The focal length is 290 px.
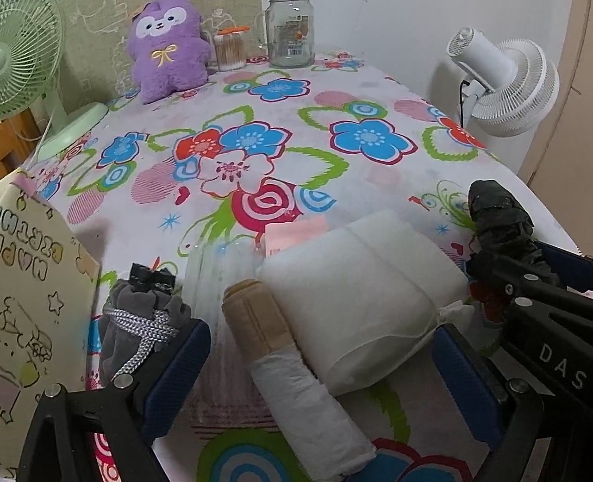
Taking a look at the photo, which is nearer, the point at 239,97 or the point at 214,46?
the point at 239,97

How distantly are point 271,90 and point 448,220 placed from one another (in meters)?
0.289

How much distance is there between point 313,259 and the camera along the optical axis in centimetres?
13.1

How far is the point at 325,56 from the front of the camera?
462mm

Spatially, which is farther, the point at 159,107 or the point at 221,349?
the point at 159,107

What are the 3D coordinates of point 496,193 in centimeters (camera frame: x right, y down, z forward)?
(12.2, -3.0, 14.2)

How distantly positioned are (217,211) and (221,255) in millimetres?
40

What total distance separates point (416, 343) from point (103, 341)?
0.143m

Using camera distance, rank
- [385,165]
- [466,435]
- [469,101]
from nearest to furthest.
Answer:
[466,435] → [385,165] → [469,101]

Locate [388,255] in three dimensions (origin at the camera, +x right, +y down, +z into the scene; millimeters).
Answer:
(44, 7, 132)

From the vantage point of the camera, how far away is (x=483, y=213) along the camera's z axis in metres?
0.145

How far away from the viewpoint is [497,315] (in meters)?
0.128

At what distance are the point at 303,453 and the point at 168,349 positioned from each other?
0.210 feet

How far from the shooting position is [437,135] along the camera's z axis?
0.829ft

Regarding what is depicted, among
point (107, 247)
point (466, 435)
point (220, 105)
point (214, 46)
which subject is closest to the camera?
point (466, 435)

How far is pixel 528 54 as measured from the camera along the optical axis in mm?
377

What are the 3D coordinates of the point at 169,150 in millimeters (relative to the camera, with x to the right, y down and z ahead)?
(-134, -94, 266)

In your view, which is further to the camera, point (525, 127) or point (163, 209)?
point (525, 127)

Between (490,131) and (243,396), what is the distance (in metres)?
0.725

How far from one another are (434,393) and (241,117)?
0.310 metres

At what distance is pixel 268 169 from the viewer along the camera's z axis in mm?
226

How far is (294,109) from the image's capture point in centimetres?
29.8

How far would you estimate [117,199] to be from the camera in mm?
224
